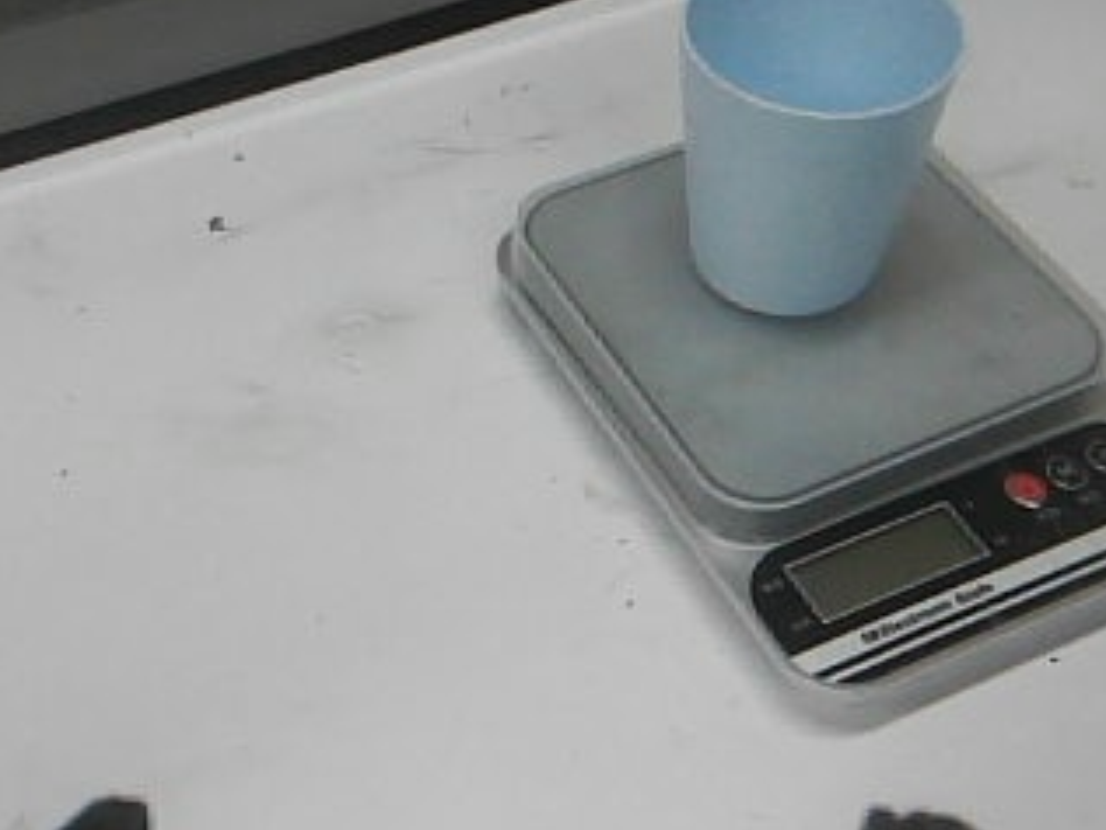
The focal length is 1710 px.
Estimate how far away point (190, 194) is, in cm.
59.1
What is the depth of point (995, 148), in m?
0.614
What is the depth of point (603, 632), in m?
0.476
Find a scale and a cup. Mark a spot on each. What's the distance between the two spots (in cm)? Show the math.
Scale: at (922, 485), depth ~ 48.3 cm
Cup: at (820, 47), depth ~ 49.1 cm
Offset in the image plane ~ 12.8 cm
Depth offset = 49.1 - 48.3 = 0.8 cm
Distance = sqrt(offset in the image plane**2 + depth offset**2) = sqrt(12.8**2 + 0.8**2) = 12.8 cm
